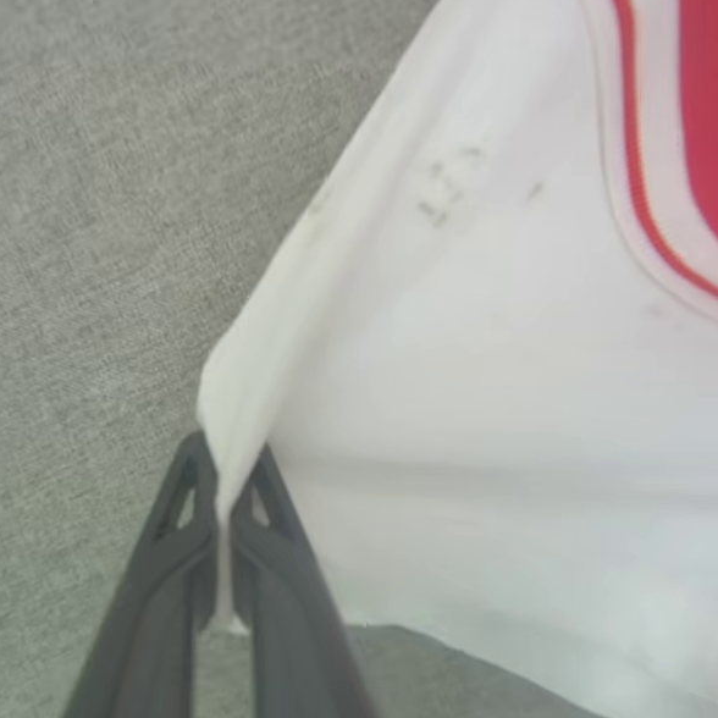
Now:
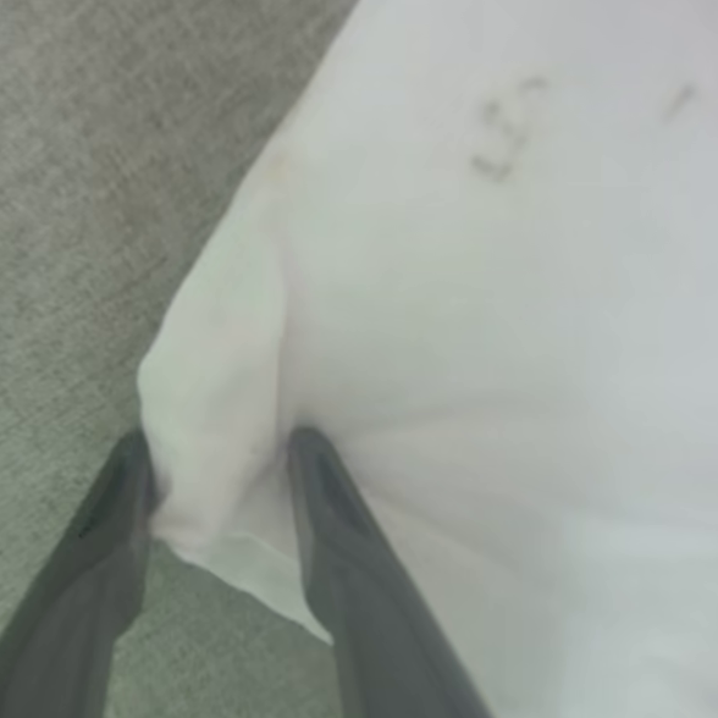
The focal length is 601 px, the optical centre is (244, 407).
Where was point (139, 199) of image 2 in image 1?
[322, 88]
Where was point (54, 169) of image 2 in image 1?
[269, 68]
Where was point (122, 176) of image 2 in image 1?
[313, 74]
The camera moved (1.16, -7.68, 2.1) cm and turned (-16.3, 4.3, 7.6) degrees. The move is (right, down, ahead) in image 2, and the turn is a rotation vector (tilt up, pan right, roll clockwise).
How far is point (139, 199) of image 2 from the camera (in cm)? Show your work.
Same point in image 1: (322, 88)
Lens distortion: small
Without the rotation = (322, 88) rotated by (16.3, -4.3, -7.6) degrees = (223, -183)
Disparity in y = -183 - 199 = -382 px
Pixels from centre = -183 - 407 = -590 px
Depth = (focal length * move down - pixels from centre * move ahead) / disparity = (601 * (-7.68) - (-590) * 2.1) / (-382) = (-4615.68 - (-1239)) / (-382) = -3376.68 / (-382) = 8.8 cm
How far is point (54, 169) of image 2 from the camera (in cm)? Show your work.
Same point in image 1: (269, 68)
Lens distortion: small
Without the rotation = (269, 68) rotated by (16.3, -4.3, -7.6) degrees = (155, -208)
Disparity in y = -208 - 169 = -377 px
Pixels from centre = -208 - 407 = -615 px
Depth = (focal length * move down - pixels from centre * move ahead) / disparity = (601 * (-7.68) - (-615) * 2.1) / (-377) = (-4615.68 - (-1291.5)) / (-377) = -3324.18 / (-377) = 8.8 cm
